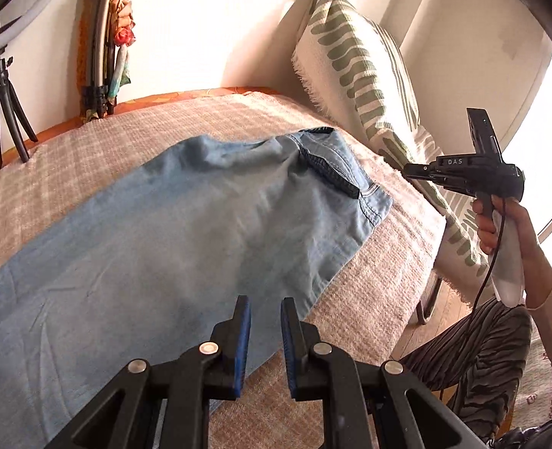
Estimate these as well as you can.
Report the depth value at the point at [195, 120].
395 mm
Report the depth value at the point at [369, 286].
253 mm
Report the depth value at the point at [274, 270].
218 mm
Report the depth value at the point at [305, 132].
385 mm
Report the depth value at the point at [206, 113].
428 mm
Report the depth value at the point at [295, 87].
783 mm
